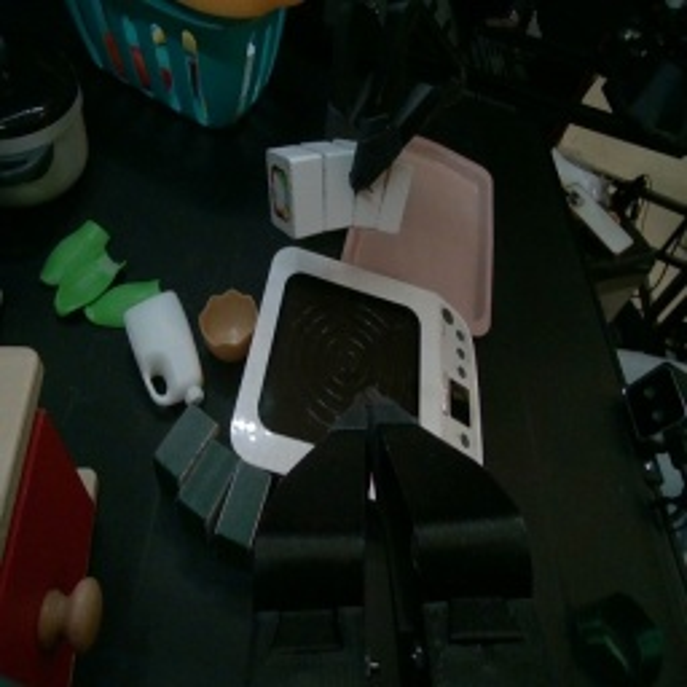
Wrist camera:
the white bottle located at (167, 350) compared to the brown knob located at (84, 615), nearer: brown knob
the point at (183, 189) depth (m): 0.420
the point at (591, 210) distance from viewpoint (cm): 98.5
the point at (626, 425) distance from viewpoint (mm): 408
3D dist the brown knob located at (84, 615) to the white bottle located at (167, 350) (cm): 14.8
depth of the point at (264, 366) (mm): 308
